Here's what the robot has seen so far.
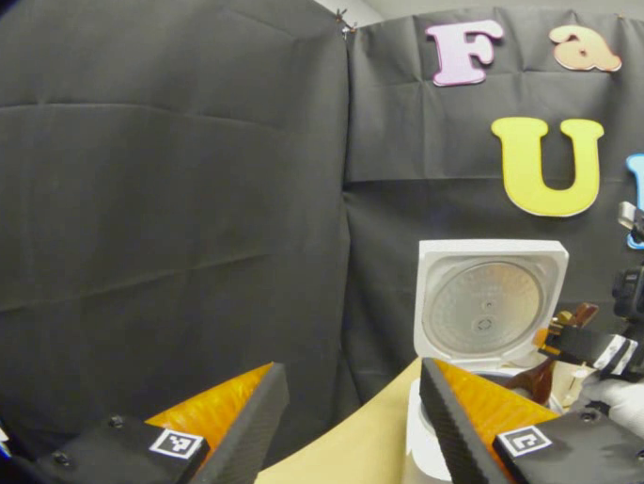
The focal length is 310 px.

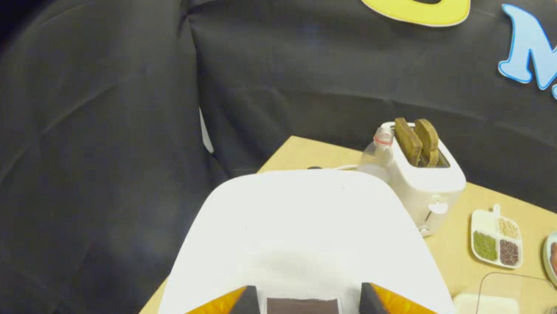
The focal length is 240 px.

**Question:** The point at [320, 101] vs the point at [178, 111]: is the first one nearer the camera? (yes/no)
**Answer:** Yes

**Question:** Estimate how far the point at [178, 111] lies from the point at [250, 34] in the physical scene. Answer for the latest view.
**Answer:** About 36.2 centimetres

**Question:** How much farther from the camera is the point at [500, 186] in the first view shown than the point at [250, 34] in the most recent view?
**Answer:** 26.8 centimetres

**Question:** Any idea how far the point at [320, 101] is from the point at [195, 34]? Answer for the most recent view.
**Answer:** About 42.8 centimetres

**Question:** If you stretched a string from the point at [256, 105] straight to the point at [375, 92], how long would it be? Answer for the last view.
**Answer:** About 31.5 centimetres

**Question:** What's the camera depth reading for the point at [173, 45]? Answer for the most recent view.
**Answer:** About 59.7 centimetres

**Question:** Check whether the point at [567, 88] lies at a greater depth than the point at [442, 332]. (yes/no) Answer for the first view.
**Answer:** Yes

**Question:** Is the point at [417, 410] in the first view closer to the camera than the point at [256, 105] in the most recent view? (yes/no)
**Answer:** Yes

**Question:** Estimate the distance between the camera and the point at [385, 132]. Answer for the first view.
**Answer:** About 100.1 centimetres

